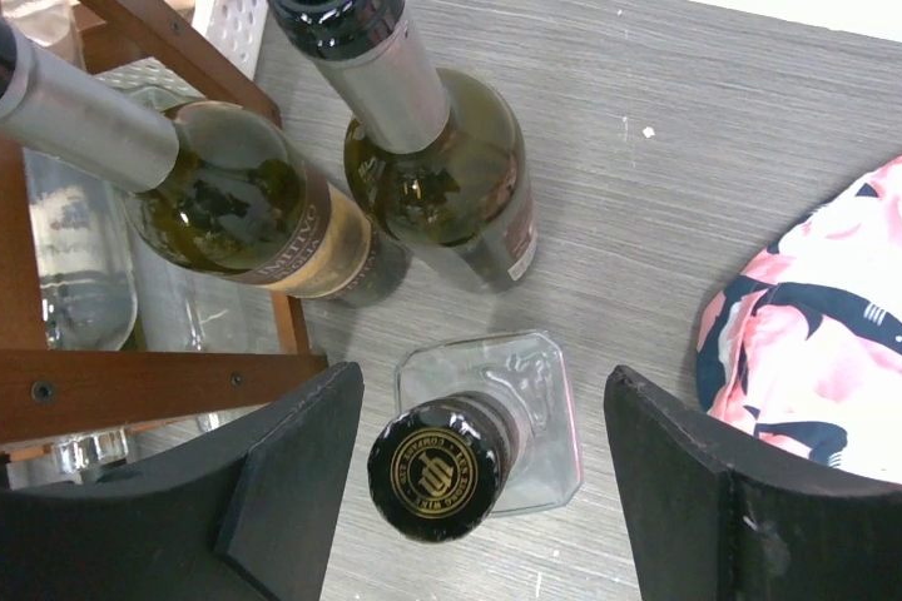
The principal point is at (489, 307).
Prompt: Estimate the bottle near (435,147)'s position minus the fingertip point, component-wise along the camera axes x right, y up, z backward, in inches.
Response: (-0.6, 2.8, -1.3)

